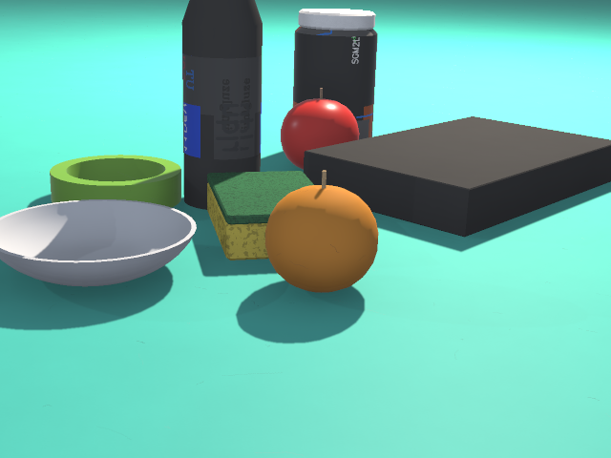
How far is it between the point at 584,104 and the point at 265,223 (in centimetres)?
78.6

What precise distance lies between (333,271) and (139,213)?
162mm

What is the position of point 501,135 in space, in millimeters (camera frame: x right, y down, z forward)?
(178, -85, 802)

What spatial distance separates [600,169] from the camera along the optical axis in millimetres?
775

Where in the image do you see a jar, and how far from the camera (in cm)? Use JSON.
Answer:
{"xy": [337, 60], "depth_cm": 81.6}

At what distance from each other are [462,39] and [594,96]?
2.726 feet

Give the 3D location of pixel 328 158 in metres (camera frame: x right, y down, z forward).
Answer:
(0.019, -0.056, 0.702)

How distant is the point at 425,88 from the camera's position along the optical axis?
4.307 feet

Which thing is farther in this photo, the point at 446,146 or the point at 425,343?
the point at 446,146

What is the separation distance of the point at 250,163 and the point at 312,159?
6.3cm

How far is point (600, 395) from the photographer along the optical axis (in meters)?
0.408

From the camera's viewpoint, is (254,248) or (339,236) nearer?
(339,236)

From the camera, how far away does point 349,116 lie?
775mm

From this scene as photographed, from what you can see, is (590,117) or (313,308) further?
(590,117)

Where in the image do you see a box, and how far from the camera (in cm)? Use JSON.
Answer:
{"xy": [463, 171], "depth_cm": 66.8}

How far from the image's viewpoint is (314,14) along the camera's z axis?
81.4cm

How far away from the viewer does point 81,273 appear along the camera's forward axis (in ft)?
1.586

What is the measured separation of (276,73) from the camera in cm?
141.1

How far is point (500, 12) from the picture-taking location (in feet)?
10.072
